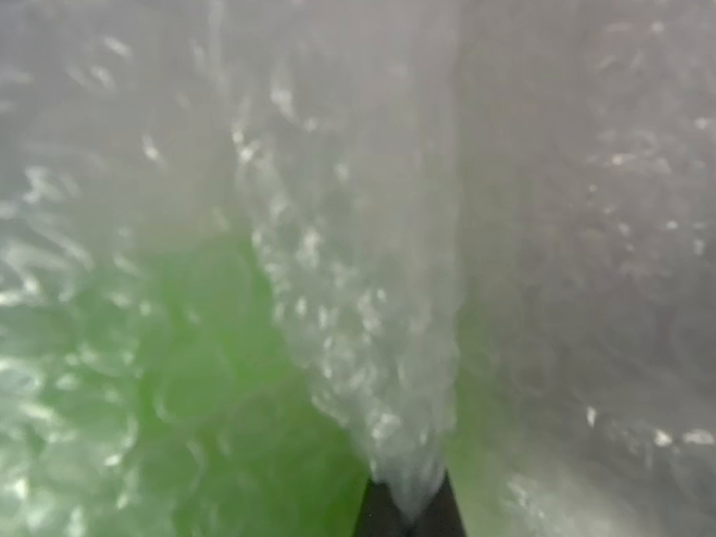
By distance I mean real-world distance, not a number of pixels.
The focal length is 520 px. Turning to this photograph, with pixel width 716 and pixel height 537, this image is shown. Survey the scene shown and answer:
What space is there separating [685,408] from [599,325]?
0.017 meters

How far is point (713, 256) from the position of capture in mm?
70

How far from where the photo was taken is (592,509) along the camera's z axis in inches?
4.00

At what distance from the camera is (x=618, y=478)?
9.6cm

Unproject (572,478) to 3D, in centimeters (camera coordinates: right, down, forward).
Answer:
(4.1, 3.7, 10.3)

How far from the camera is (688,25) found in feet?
0.200

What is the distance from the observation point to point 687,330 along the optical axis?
0.077 metres

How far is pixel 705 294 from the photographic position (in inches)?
2.88

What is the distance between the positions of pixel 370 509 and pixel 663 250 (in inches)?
2.25

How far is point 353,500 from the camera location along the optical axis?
0.327 ft

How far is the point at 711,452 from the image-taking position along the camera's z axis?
0.081 meters

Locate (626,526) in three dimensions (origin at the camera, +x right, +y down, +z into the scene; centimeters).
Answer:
(4.9, 4.3, 9.7)

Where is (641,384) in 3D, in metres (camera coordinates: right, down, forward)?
(0.047, 0.018, 0.086)

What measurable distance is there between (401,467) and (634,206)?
0.177 feet

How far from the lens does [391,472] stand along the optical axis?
91 millimetres
